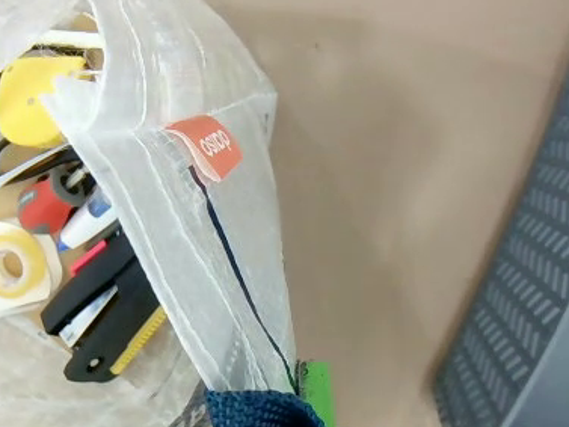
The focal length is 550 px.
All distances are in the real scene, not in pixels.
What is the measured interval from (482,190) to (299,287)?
0.140 m

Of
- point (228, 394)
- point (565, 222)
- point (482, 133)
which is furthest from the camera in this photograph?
point (482, 133)

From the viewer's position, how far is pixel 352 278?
36.2 cm

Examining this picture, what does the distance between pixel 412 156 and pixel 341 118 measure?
5.2cm

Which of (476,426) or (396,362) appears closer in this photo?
(476,426)

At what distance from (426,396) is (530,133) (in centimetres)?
20.0

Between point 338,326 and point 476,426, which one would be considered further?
point 338,326

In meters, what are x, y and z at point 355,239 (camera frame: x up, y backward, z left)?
(-0.016, -0.359, -0.047)

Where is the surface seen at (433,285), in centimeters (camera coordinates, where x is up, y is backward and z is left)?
(-4.8, -36.3, -10.2)

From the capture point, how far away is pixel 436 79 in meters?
0.345

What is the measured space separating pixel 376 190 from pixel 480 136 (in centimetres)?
8.1

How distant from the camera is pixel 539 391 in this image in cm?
35.9

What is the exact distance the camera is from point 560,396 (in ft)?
1.179

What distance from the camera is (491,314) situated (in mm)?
318

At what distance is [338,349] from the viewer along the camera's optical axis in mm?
369

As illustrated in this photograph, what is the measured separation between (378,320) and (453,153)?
0.124 m

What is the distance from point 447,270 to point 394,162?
0.082 metres

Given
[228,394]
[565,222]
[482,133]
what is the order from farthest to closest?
1. [482,133]
2. [565,222]
3. [228,394]

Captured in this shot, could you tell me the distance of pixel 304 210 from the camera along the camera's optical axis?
355 mm

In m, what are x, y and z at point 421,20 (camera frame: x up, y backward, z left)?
(0.128, -0.340, -0.091)

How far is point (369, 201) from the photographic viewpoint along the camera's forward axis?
1.167ft

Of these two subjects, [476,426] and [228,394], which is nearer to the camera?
[228,394]

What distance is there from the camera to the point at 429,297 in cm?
36.4
